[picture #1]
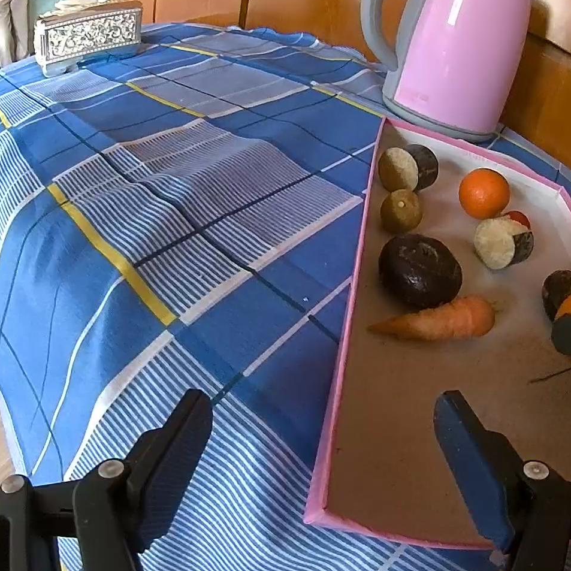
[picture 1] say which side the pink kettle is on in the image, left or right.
Right.
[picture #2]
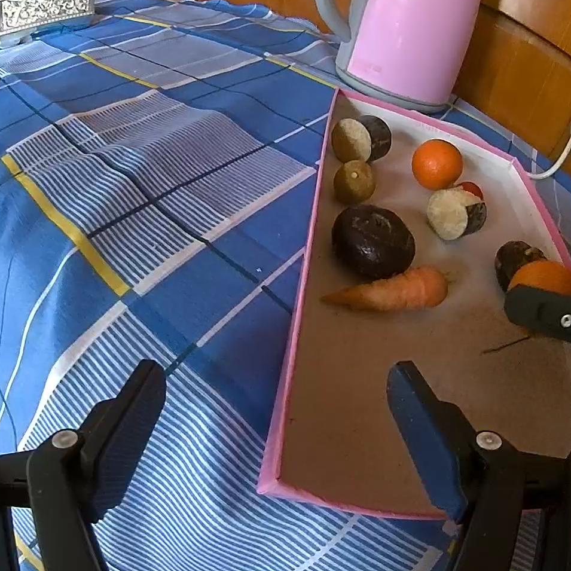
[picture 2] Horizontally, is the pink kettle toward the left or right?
Right.
